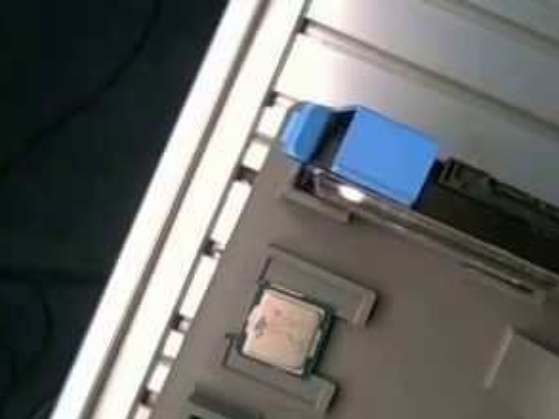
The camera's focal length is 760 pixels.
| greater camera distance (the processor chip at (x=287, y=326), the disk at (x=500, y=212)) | the processor chip |
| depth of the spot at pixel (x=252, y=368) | 36 centimeters |
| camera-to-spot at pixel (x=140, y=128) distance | 120 centimeters |
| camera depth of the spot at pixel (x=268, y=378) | 36 centimeters |
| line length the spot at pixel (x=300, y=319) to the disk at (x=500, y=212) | 16 centimeters |
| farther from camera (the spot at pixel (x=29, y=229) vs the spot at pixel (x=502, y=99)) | the spot at pixel (x=29, y=229) |
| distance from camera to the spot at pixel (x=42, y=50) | 121 centimeters |
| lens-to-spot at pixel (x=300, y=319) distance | 35 centimeters |
